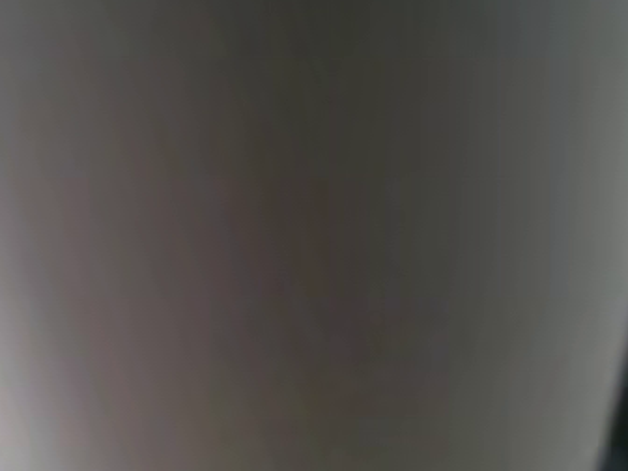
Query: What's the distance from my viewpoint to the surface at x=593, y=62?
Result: Approximately 5.3 cm.
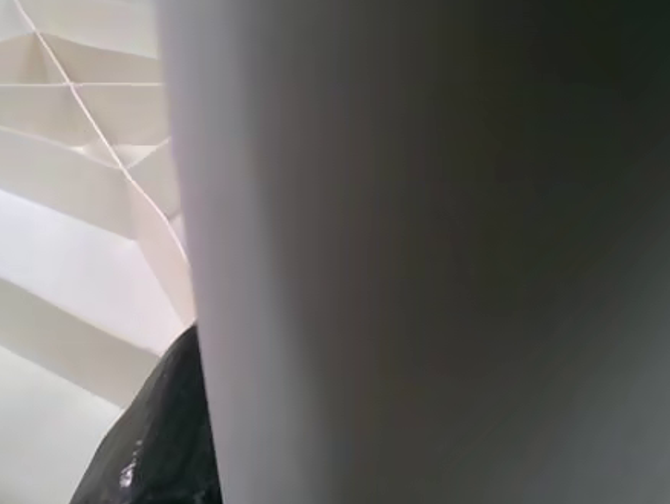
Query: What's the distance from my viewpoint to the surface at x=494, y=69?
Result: Approximately 4.7 cm.
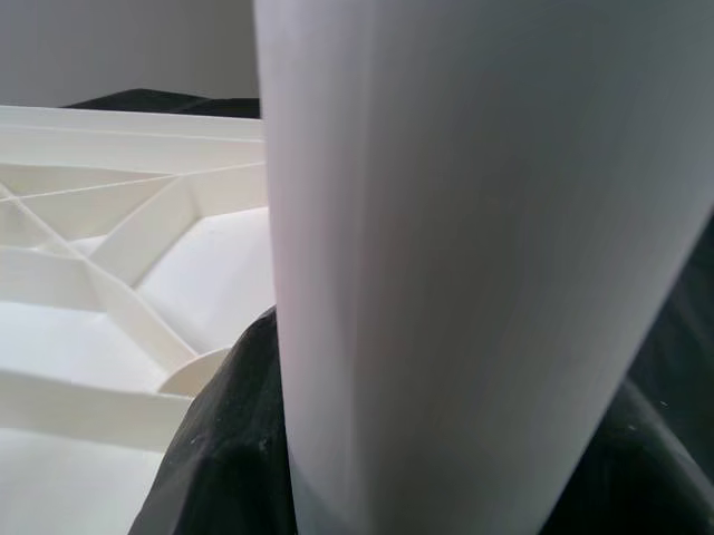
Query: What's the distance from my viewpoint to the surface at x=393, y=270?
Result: Approximately 5.4 cm.
